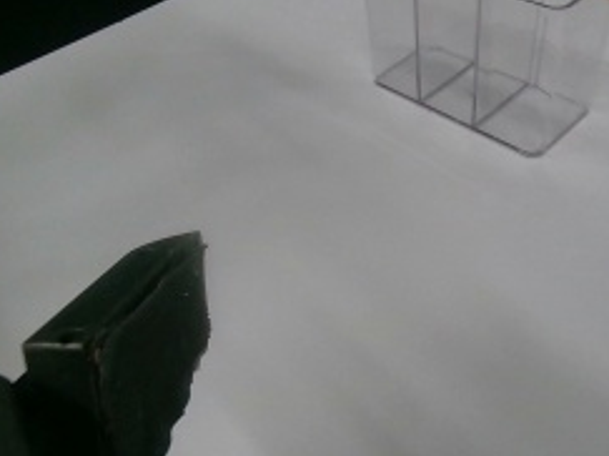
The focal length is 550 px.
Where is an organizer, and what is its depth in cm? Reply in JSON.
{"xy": [489, 8], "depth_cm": 25.6}
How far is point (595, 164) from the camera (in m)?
0.290
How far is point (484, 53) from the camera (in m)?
0.275
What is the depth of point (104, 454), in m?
0.066
